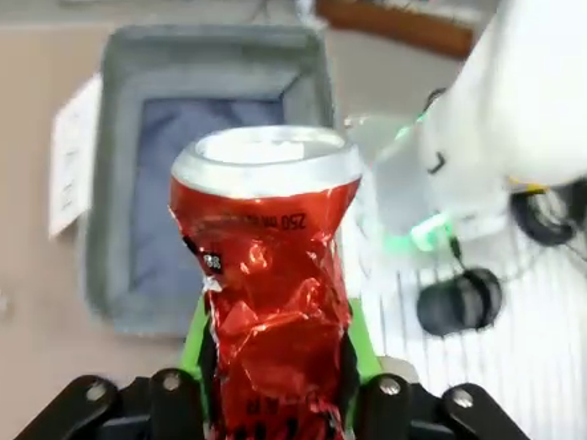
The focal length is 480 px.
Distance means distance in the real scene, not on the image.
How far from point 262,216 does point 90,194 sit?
0.301 metres

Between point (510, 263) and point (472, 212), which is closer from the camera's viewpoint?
point (472, 212)

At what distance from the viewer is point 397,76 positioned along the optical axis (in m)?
1.752

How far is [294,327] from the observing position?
13.1 centimetres

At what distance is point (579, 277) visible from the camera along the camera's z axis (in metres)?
0.722

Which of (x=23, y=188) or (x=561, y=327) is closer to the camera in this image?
(x=23, y=188)

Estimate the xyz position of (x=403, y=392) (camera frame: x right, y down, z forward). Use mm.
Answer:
(27, 41, 109)

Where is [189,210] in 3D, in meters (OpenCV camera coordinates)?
(-0.027, -0.002, 0.121)

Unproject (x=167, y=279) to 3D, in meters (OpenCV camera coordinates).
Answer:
(-0.121, 0.058, 0.452)

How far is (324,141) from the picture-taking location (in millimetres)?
130

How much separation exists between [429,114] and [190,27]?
11.03 inches

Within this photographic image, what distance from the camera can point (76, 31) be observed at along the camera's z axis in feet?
1.722

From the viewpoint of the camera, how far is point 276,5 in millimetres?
1703

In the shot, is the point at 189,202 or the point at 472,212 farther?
the point at 472,212

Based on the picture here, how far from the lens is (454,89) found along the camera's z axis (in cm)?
47.3

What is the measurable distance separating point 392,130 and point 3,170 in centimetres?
52.9

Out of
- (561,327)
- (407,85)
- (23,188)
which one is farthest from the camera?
(407,85)

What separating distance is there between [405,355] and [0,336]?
0.501m

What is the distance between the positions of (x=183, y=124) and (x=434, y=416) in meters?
0.451

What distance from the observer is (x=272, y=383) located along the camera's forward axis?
0.133 m

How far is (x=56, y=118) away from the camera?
1.473 ft

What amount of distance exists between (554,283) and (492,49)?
47.2 centimetres

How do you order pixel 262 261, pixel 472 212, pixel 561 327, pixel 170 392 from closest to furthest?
1. pixel 170 392
2. pixel 262 261
3. pixel 472 212
4. pixel 561 327
